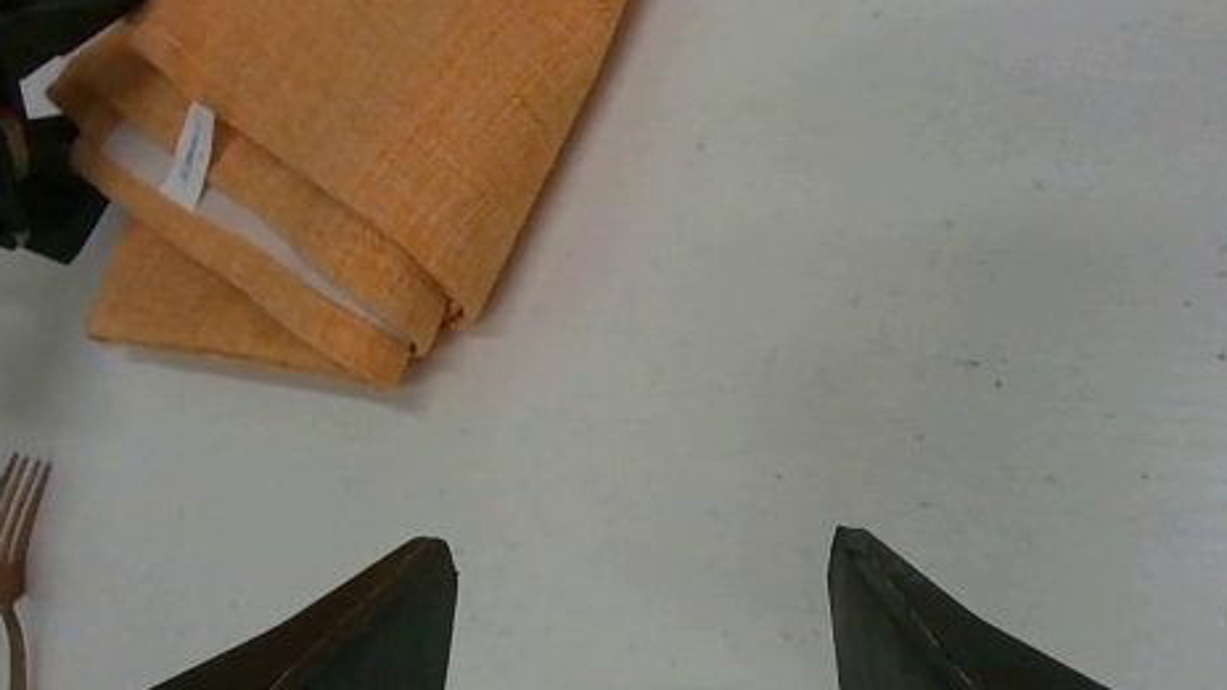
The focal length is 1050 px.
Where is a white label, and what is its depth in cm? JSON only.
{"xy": [186, 178], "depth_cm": 38.6}
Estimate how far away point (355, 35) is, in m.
0.375
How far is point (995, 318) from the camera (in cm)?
22.6
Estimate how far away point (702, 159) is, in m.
0.281
